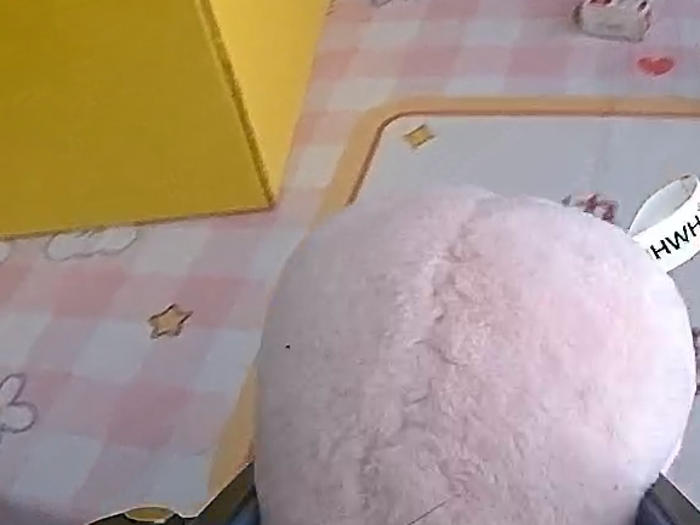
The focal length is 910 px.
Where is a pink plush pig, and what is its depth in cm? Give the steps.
Position in the image: (476, 371)
Opposite edges: (256, 455), (640, 498)
Size in the image = √((640 − 256)² + (498 − 455)²) = 386 px
Real size ≈ 5.0 cm
Depth = focal length × real size / size in the image = 910 × 5.0 / 386 = 11.8 cm
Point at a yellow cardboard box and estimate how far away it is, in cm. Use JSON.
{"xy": [70, 43], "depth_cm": 30.1}
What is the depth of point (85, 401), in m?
0.301
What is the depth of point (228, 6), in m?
0.314
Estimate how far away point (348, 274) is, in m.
0.123
